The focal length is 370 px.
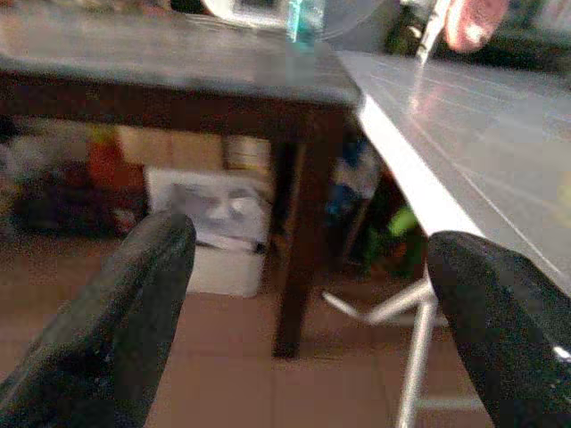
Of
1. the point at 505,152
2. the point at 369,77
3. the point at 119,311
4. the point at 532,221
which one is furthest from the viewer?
the point at 369,77

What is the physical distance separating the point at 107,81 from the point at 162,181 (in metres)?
0.590

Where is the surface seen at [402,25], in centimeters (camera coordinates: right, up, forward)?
(30.4, 50.1, 94.7)

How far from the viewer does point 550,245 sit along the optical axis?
0.237 meters

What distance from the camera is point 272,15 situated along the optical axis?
80.8 centimetres

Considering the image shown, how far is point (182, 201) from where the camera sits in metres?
0.993

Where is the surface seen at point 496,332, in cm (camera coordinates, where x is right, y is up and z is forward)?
(4.2, -2.4, 7.3)

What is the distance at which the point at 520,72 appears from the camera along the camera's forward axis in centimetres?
79.7

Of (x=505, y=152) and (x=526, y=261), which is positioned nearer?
(x=526, y=261)

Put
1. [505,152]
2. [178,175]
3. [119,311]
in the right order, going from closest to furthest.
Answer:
[119,311] → [505,152] → [178,175]

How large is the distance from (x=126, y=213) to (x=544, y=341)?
1251 mm

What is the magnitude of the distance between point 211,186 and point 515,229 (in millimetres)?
904

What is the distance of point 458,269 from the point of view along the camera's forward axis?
0.088m

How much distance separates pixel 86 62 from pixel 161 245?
1.695ft

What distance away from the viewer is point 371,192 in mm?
931

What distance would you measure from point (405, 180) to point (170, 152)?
83.4 cm

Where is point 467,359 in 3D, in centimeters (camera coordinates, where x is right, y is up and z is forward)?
(4.1, -3.3, 8.2)

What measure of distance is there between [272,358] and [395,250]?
0.485 m

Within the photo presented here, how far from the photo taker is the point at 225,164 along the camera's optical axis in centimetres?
110.7

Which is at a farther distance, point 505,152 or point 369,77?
point 369,77

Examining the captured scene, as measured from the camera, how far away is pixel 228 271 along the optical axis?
1005 mm

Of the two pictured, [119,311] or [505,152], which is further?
[505,152]

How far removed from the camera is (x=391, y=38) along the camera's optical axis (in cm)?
101.1
